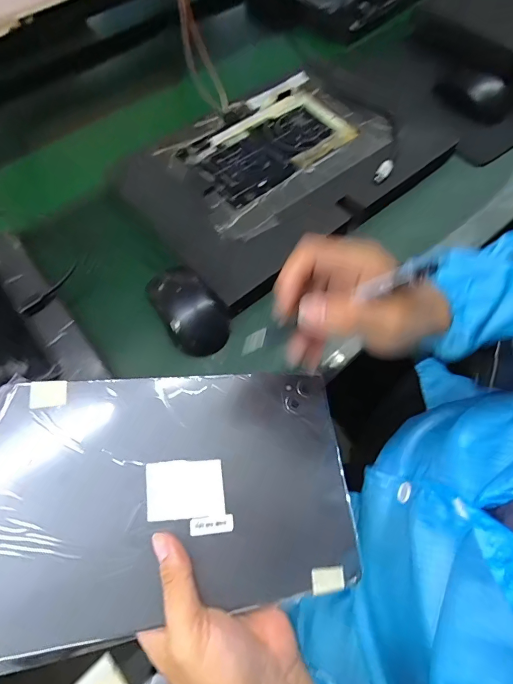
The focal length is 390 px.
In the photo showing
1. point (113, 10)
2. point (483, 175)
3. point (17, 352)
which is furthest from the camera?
point (113, 10)

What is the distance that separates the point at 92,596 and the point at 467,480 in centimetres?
27.5

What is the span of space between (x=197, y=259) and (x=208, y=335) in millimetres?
86

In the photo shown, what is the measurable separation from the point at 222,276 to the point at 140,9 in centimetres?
57.1

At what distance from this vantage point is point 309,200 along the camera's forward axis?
0.46 m

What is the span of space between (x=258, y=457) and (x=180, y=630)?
13.1cm

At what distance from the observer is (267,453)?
1.068 feet

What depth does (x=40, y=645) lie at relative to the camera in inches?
8.95

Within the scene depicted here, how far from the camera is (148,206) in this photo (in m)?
0.46

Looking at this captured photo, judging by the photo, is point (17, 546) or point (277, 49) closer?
point (17, 546)

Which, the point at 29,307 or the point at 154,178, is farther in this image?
the point at 154,178

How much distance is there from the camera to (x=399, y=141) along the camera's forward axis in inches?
20.11

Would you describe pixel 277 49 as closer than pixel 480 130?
No

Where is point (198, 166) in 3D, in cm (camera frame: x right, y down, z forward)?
(-7.1, -21.7, 48.3)

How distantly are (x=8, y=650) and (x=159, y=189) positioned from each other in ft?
1.41

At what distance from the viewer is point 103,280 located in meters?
0.43

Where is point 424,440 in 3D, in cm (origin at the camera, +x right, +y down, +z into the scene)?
(17.7, 10.5, 41.2)

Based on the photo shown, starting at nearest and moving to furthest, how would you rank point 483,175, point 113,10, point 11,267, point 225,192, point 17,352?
1. point 17,352
2. point 11,267
3. point 225,192
4. point 483,175
5. point 113,10

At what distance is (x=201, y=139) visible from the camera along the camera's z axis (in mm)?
511

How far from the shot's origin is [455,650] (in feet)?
0.76

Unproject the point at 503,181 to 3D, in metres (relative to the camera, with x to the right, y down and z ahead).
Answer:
(0.331, -0.215, 0.522)

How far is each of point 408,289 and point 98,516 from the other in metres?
0.26

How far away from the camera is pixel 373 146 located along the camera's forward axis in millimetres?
508
